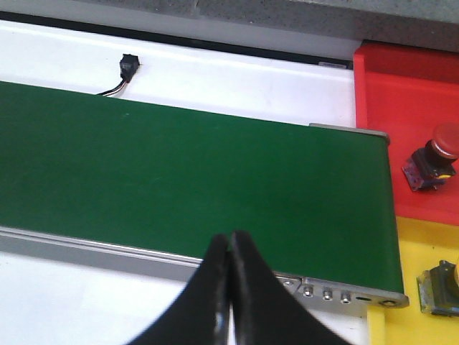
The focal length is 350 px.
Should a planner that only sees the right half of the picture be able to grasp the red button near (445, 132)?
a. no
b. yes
b
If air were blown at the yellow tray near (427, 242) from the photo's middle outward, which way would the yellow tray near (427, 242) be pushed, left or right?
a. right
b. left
a
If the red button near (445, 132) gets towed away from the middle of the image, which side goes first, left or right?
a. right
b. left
a
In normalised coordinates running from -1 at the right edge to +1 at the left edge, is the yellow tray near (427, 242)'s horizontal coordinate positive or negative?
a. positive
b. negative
b
